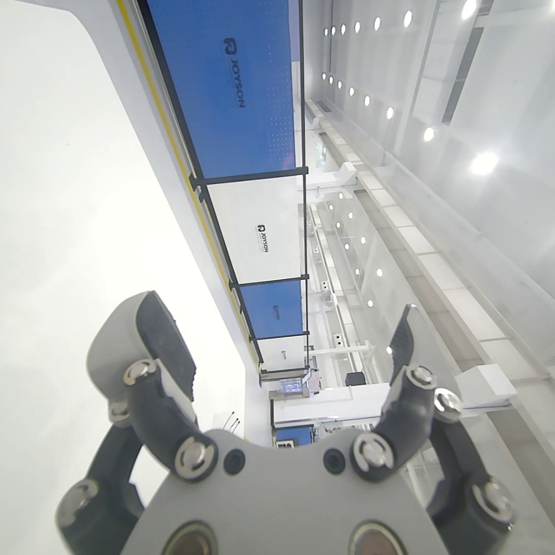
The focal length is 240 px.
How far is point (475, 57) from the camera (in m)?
2.73
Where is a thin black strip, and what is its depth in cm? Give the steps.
Pixel: (291, 172)
Edges: (192, 183), (308, 170)
Size in pixels = √((308 − 192)² + (183 − 170)²) = 117 px
Physical size ≈ 97.4 cm
Distance = focal length × physical size / size in pixels = 240 × 97.4 / 117 = 199.8 cm
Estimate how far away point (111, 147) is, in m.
0.32
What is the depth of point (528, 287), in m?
2.49
